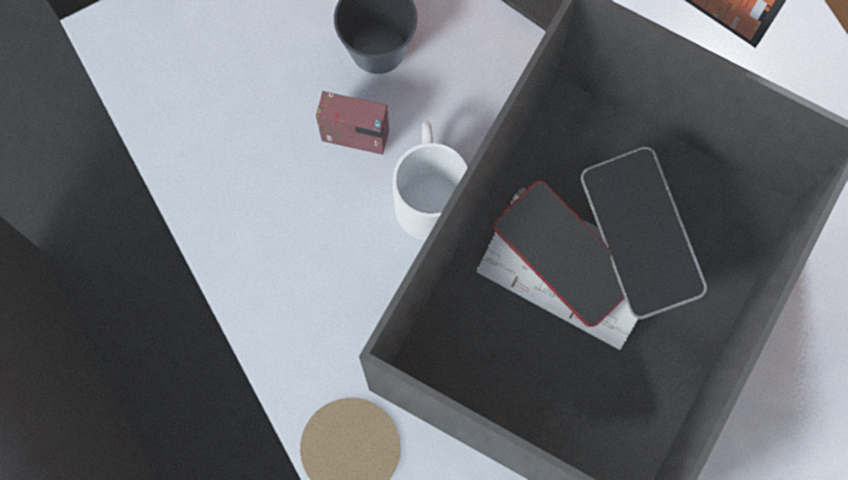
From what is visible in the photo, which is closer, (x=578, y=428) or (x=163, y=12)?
(x=578, y=428)

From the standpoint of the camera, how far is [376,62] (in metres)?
1.38

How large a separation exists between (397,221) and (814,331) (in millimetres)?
446

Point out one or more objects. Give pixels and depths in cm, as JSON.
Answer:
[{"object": "coaster", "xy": [350, 442], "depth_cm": 133.3}, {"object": "box", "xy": [353, 122], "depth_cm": 133.2}]

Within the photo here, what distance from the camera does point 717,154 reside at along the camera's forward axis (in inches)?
54.86

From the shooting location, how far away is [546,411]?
1342 mm

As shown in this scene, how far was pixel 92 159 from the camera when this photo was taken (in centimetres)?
210.7

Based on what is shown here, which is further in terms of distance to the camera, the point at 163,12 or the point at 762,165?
the point at 163,12

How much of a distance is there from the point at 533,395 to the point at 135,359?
2.885 feet

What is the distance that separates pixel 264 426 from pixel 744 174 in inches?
35.69

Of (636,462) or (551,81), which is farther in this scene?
(551,81)

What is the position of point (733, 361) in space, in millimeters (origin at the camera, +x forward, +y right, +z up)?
(1219, 285, -112)

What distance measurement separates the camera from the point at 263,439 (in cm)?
199.9

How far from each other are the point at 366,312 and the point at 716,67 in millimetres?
431

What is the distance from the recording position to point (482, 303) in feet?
4.49

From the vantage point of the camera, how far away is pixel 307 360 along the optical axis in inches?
53.45

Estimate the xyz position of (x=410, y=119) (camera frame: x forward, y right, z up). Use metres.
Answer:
(1.421, -0.014, 0.129)

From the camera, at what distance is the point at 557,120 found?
55.81 inches
